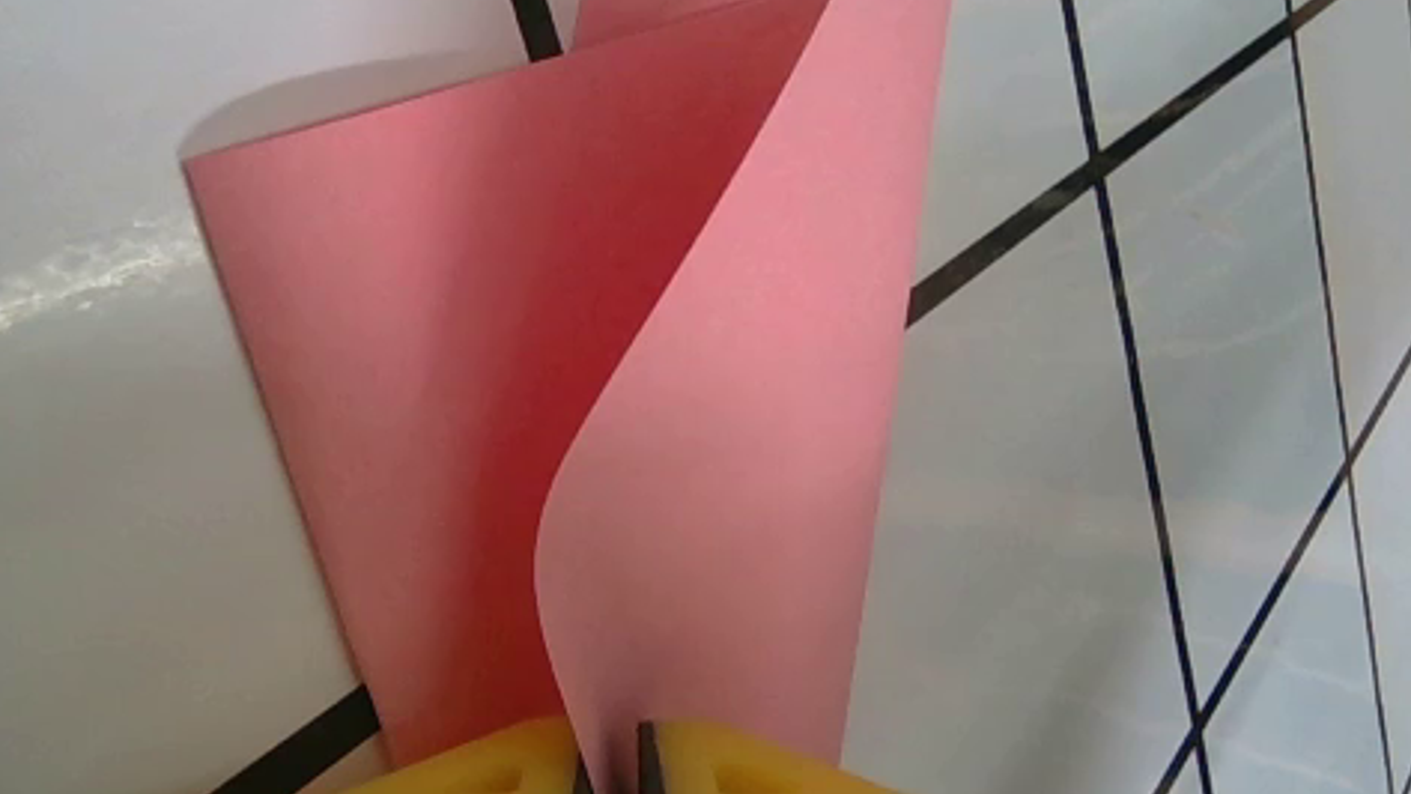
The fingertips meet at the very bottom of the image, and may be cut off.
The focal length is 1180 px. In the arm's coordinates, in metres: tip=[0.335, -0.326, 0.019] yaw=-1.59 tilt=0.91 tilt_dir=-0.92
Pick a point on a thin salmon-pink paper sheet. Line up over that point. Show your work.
Thin salmon-pink paper sheet: pixel (568, 311)
Going straight down, the gripper lands at: (623, 771)
Offset right in the image ≈ -0.002 m
Offset up in the image ≈ 0.037 m
Image right, in the arm's axes = (cos(yaw), sin(yaw)) = (cos(-1.59), sin(-1.59)) = (-0.019, -1.000)
Image up, in the arm's axes = (-sin(yaw), cos(yaw)) = (1.000, -0.019)
Move = offset right · image right + offset up · image up = -0.002 · (-0.019, -1.000) + 0.037 · (1.000, -0.019) = (0.037, 0.001) m
New position = tip + move = (0.335, -0.326) + (0.037, 0.001) = (0.372, -0.325) m
Distance to move = √(0.037² + 0.001²) = 0.037 m
Already lined up (within 0.02 m)? 0.037 ≥ 0.02, so no
